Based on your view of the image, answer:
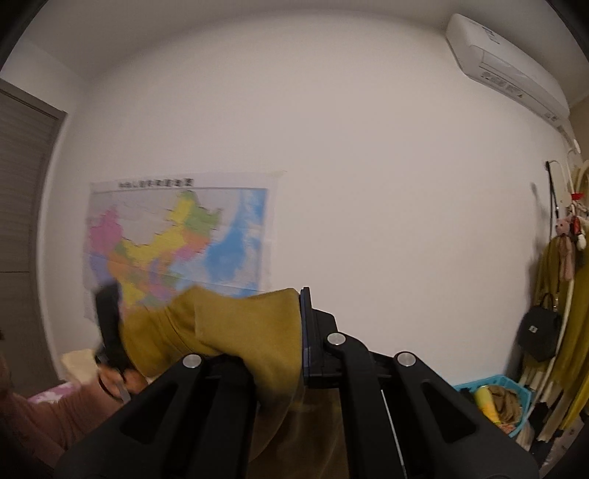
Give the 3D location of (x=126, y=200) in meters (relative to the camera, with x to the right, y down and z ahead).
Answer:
(-0.655, -0.160, 0.695)

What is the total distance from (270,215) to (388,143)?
39.1 cm

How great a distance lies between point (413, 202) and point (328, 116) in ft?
1.130

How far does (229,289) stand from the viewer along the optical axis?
24.48 inches

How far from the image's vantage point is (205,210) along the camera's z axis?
2.110ft

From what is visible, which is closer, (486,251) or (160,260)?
(486,251)

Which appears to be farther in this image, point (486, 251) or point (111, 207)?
point (111, 207)

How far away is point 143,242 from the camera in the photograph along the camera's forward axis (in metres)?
0.671

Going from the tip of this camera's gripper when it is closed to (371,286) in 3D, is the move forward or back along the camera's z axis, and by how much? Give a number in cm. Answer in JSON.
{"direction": "forward", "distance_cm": 42.4}

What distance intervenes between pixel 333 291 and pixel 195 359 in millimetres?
522

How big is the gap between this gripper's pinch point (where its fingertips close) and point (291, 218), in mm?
483

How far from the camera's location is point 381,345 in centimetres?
58.3

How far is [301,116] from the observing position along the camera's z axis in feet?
1.968

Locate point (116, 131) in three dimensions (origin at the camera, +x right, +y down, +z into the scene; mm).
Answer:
(-848, -525, 732)

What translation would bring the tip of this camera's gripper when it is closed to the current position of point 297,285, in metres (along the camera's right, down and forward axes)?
(0.005, 0.076, 0.458)

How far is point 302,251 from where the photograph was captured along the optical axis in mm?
591

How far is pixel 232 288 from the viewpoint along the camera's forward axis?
2.036 feet

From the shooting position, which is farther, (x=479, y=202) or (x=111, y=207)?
(x=111, y=207)

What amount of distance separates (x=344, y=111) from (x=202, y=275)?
643 millimetres

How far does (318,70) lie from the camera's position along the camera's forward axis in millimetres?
586

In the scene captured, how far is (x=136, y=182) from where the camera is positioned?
0.692m

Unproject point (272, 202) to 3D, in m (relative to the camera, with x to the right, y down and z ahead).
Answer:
(-0.060, -0.109, 0.613)

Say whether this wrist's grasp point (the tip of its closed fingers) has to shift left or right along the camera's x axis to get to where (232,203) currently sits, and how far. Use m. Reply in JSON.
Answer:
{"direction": "left", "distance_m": 0.183}

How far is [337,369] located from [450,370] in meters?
0.840

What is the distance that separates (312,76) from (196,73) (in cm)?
48.3
